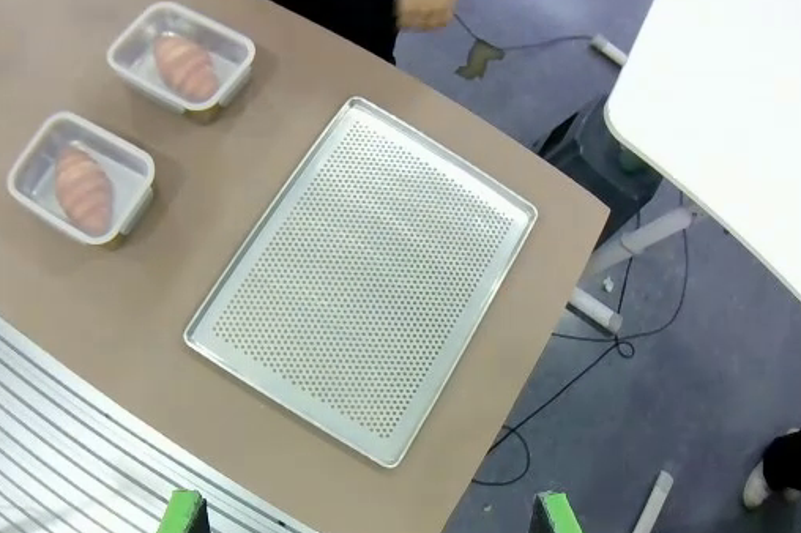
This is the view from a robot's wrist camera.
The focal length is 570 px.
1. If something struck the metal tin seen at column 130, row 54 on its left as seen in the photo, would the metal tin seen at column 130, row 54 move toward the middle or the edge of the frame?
the middle
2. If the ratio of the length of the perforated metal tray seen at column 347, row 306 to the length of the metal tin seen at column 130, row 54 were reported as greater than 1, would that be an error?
no
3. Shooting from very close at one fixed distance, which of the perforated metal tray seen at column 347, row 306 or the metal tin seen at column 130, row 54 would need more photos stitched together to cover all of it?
the perforated metal tray
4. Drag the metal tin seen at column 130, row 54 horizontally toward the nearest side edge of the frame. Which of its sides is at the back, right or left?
right
